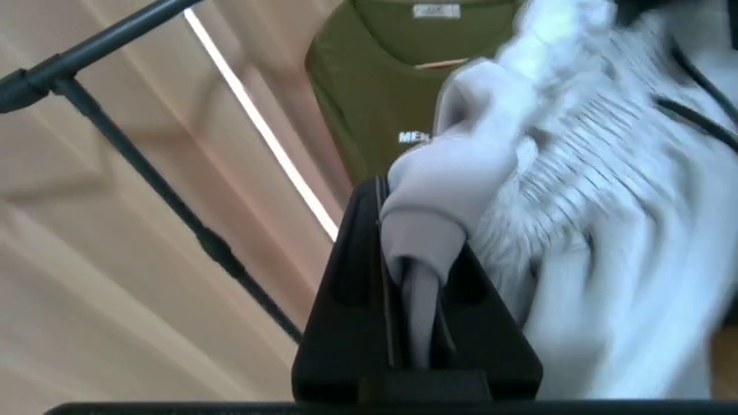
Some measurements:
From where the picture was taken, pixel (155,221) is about 0.73 metres away.
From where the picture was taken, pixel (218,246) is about 0.57 metres away.
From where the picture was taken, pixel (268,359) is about 1.04 metres away.
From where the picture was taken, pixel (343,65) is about 0.59 metres away.
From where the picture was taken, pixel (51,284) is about 0.72 metres away.
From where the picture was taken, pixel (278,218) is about 0.81 metres away.
